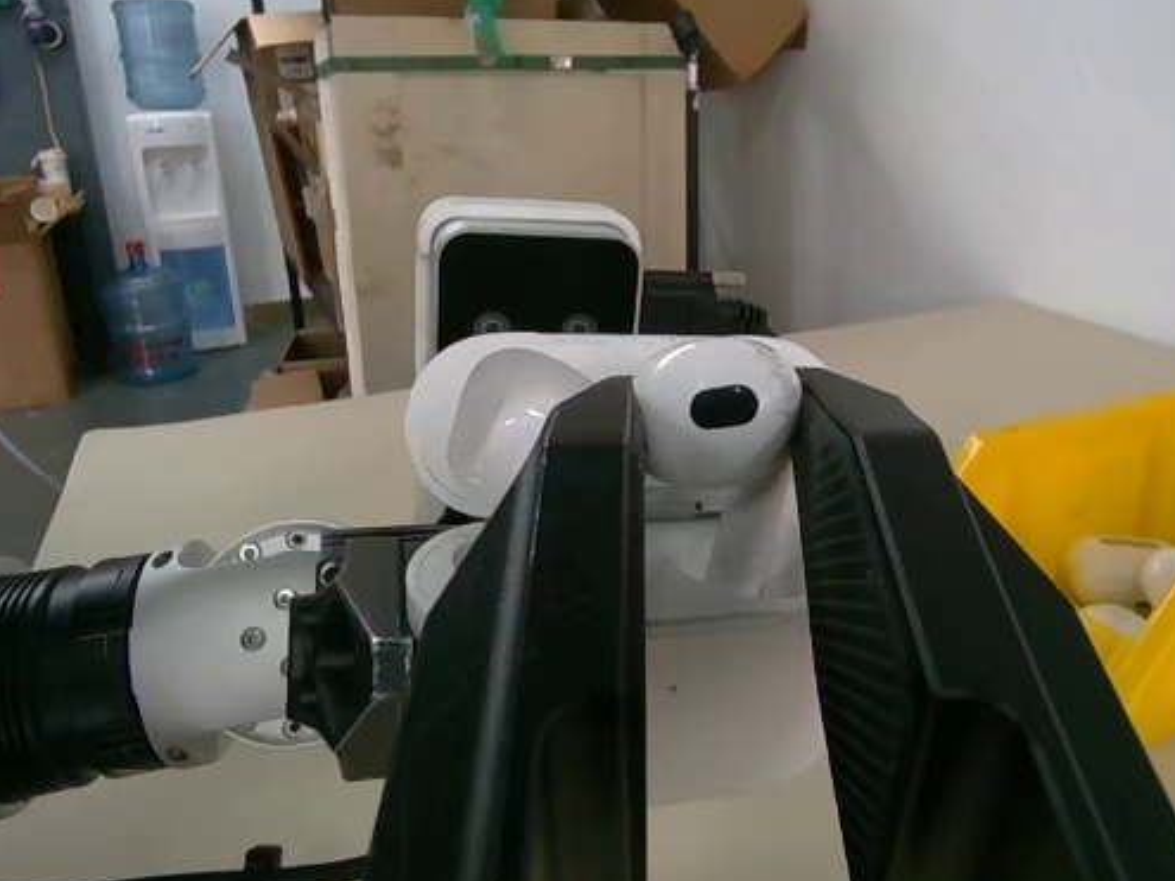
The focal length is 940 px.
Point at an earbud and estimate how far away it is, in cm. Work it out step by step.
Position in the image: (715, 397)
Edges: (716, 338), (716, 487)
Apparent span = 487 - 338 = 149 px
Physical span ≈ 1.5 cm
Depth = focal length * physical span / apparent span = 940 * 1.5 / 149 = 9.5 cm
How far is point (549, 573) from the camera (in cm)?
6.5
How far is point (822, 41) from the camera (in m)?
1.111
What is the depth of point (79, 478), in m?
0.615
